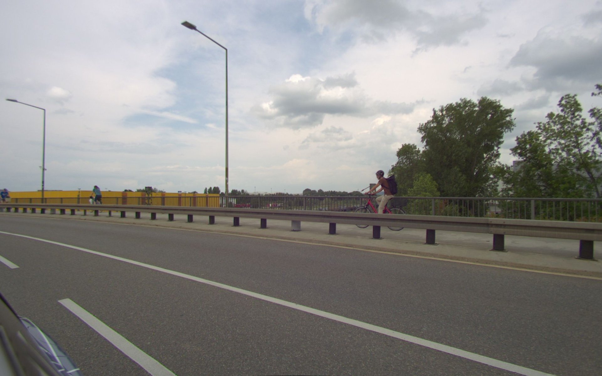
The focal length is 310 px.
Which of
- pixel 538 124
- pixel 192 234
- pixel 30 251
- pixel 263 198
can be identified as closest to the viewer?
pixel 30 251

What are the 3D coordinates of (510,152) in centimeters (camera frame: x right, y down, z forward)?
(2251, -350, 3279)

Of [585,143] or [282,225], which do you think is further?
[585,143]

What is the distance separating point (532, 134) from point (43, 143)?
46335 millimetres

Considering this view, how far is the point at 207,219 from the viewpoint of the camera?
14.3 metres

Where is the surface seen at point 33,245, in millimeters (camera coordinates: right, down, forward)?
(-7313, 1591, 8705)

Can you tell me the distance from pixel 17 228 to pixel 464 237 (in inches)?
662

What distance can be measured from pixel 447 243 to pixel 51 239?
11470mm

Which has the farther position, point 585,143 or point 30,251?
point 585,143

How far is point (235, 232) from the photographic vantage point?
10.0m

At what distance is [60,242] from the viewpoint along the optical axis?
912 centimetres

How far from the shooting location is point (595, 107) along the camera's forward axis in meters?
28.4

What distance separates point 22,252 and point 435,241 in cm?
992

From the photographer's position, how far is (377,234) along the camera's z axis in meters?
8.63

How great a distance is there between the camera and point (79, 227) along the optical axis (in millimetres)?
13067

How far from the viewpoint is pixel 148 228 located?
11901 mm

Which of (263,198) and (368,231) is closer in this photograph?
(368,231)

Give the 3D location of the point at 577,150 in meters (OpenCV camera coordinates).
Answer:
(25.83, -3.22, 28.77)

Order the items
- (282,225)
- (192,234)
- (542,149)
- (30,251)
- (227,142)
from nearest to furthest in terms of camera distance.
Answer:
(30,251), (192,234), (282,225), (227,142), (542,149)

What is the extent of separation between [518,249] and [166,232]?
9959 mm

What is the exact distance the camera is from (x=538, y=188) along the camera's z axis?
3094cm

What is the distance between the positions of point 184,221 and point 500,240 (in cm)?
1122

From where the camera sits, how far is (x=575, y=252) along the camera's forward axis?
5.98 metres
